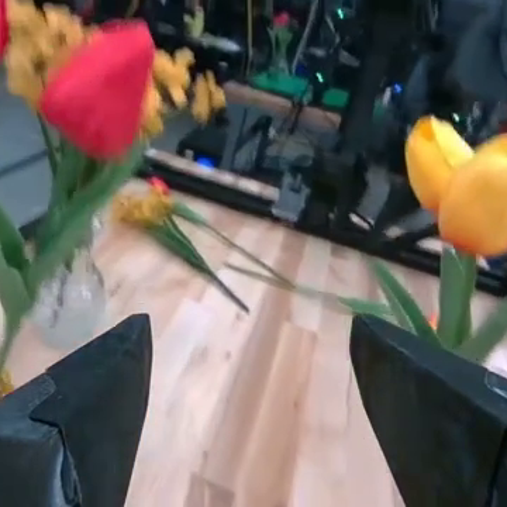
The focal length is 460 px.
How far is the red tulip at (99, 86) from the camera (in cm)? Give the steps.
Real size ~ 3.1 cm
Edge pixels: (48, 76), (144, 95)
Apparent size = sqrt((144 - 48)**2 + (95 - 76)**2) = 98 px
Depth = focal length * real size / apparent size = 460 * 3.1 / 98 = 14.6 cm
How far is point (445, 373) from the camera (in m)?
0.073
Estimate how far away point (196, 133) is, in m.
2.596
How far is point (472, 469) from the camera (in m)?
0.064
